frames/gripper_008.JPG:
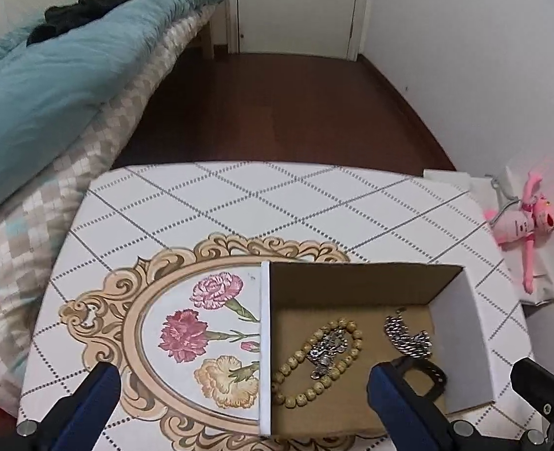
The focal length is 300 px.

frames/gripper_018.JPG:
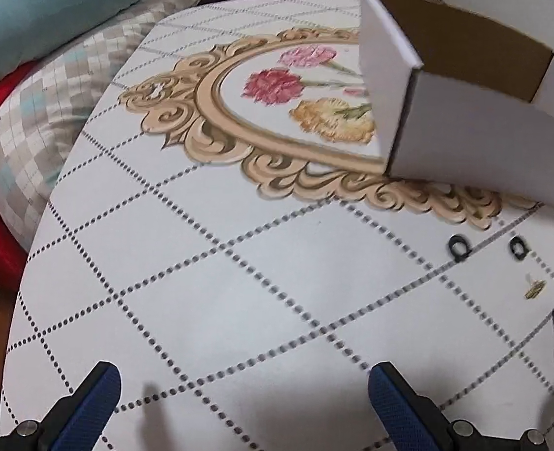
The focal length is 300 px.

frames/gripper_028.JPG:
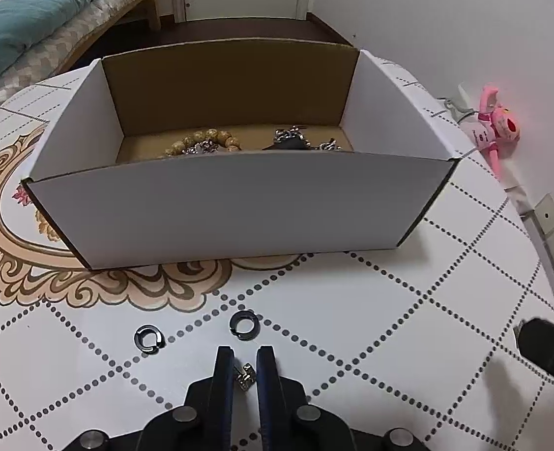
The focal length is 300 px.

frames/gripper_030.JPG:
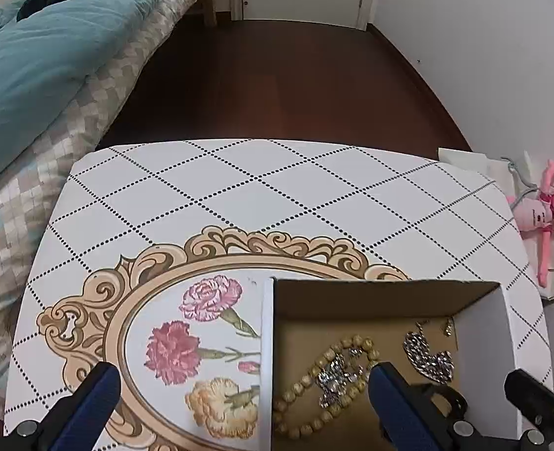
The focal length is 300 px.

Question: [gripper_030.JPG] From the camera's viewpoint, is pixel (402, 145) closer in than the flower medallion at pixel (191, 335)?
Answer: no

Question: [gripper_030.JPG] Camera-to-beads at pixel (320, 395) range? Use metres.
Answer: Depth: 0.19m.

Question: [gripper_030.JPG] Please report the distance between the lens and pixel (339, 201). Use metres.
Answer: It's roughly 0.29m from the lens.

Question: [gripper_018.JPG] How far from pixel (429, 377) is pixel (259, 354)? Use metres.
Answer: It comes to 0.08m.

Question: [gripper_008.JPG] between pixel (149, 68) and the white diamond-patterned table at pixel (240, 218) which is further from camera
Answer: Pixel (149, 68) is deeper.

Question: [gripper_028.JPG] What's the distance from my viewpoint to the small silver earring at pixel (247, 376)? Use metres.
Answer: Roughly 0.12m from the viewpoint.

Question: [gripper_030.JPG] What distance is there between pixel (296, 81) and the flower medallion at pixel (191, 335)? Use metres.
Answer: About 1.27m.

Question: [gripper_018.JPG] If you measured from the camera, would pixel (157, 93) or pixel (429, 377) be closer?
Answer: That's pixel (429, 377).

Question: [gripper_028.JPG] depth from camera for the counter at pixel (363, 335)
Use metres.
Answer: I'd estimate 0.14m.

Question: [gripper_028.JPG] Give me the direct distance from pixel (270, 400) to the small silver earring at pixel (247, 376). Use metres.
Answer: They're about 0.04m apart.

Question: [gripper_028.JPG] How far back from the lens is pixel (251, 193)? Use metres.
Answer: Somewhere near 0.12m.

